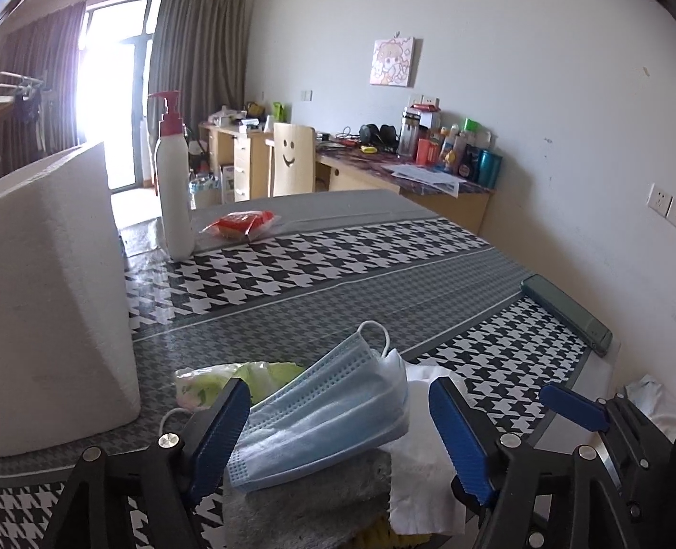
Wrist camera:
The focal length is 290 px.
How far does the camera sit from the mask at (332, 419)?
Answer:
Around 10.7 cm.
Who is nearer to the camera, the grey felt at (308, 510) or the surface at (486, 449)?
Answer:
The surface at (486, 449).
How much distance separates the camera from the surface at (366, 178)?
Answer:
Around 83.3 cm.
